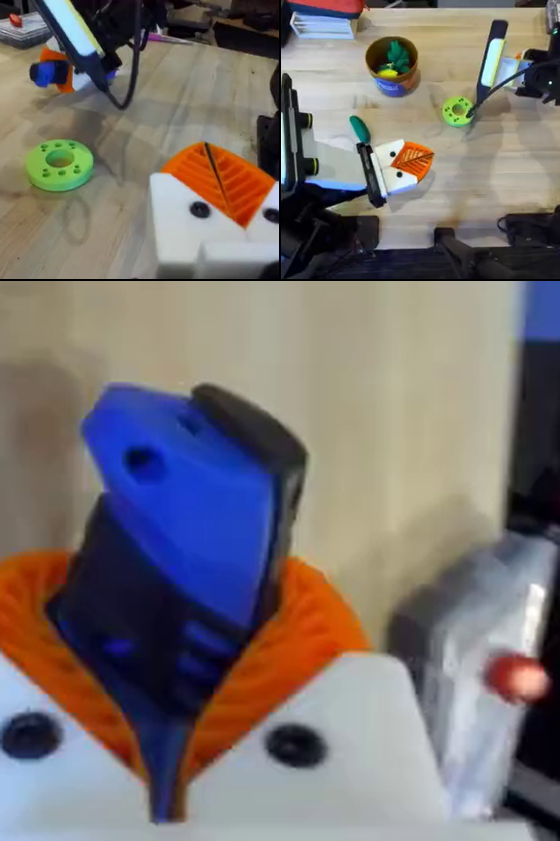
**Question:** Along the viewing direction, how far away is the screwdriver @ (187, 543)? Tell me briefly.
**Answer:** The screwdriver @ (187, 543) has a depth from the camera of 0.159m.

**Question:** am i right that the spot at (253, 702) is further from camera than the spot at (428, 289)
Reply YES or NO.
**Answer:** NO.

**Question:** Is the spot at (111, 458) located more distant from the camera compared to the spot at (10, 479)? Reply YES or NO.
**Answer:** NO.

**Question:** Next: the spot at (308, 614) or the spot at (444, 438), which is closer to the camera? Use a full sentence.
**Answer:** Between the spot at (308, 614) and the spot at (444, 438), the one closer to the camera is the spot at (308, 614).

